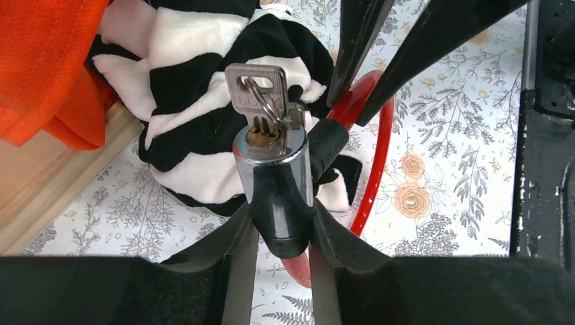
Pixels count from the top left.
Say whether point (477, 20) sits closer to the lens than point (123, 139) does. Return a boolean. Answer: True
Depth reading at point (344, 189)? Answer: 31.5 centimetres
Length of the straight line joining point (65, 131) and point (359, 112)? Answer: 24.4 centimetres
